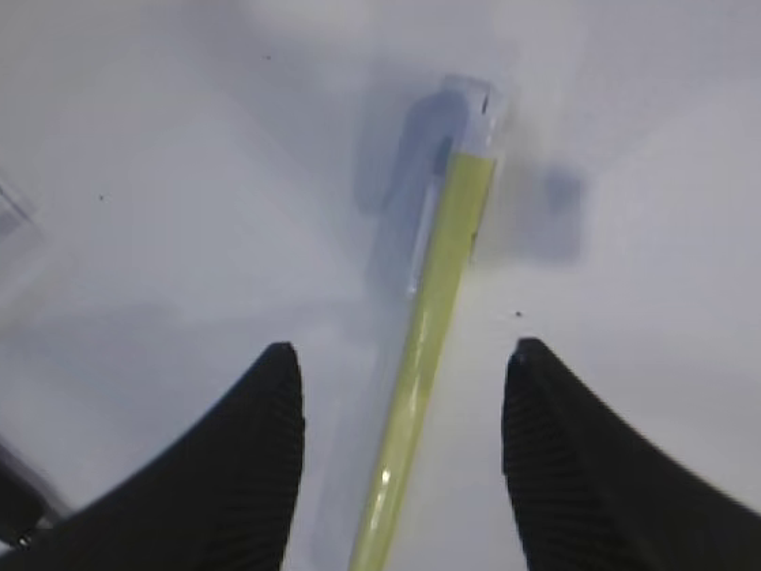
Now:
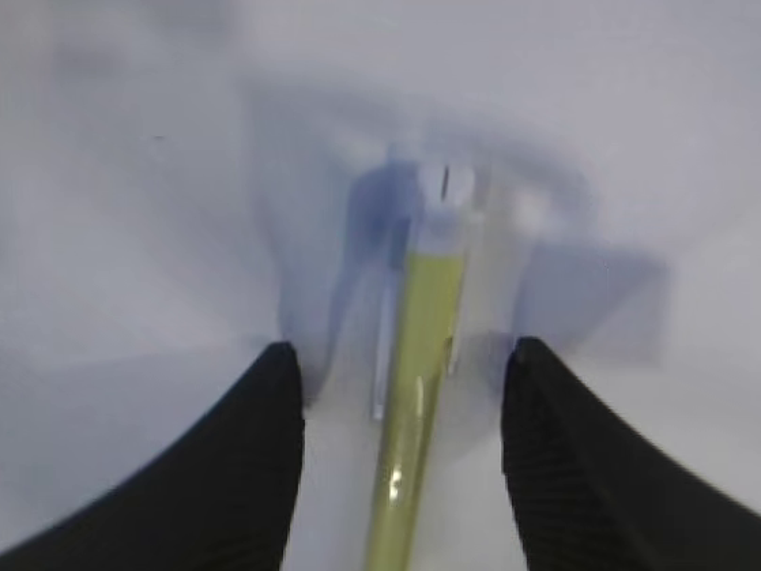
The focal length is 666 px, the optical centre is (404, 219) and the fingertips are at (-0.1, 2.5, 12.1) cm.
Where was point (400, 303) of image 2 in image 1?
[440, 196]
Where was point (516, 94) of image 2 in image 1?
[546, 37]
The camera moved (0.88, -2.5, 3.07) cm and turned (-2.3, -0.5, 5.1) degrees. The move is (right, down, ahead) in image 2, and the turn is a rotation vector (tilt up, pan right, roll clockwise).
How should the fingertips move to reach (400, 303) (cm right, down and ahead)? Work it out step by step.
Same point in image 1: (440, 196)
Lens distortion: small
Without the rotation = (440, 196) rotated by (2.3, 0.5, -5.1) degrees = (443, 166)
Disparity in y = 166 - 303 = -137 px
Pixels from centre = 166 - 219 = -53 px
Depth = (focal length * move down - pixels from centre * move ahead) / disparity = (666 * (-2.5) - (-53) * 3.07) / (-137) = (-1665 - (-162.71)) / (-137) = -1502.29 / (-137) = 11.0 cm
Right of the camera = (x - centre x) * depth / focal length = (400 - 404) * 11.0 / 666 = -0.1 cm
Down from the camera = (y - centre y) * depth / focal length = (303 - 219) * 11.0 / 666 = 1.4 cm
Offset = (right, down, depth) - fingertips = (-0.1, 1.4, 11.0) - (-0.1, 2.5, 12.1) = (0.0, -1.1, -1.1) cm
Would closing now pinch that exact spot? maybe
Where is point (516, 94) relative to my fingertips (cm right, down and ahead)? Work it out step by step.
Same point in image 1: (546, 37)
Lens distortion: small
Without the rotation = (546, 37) rotated by (2.3, 0.5, -5.1) degrees = (536, -5)
Disparity in y = -5 - 94 = -99 px
Pixels from centre = -5 - 219 = -224 px
Depth = (focal length * move down - pixels from centre * move ahead) / disparity = (666 * (-2.5) - (-224) * 3.07) / (-99) = (-1665 - (-687.68)) / (-99) = -977.32 / (-99) = 9.9 cm
Right of the camera = (x - centre x) * depth / focal length = (516 - 404) * 9.9 / 666 = 1.7 cm
Down from the camera = (y - centre y) * depth / focal length = (94 - 219) * 9.9 / 666 = -1.9 cm
Offset = (right, down, depth) - fingertips = (1.7, -1.9, 9.9) - (-0.1, 2.5, 12.1) = (1.8, -4.4, -2.2) cm
Would closing now pinch that exact spot? no
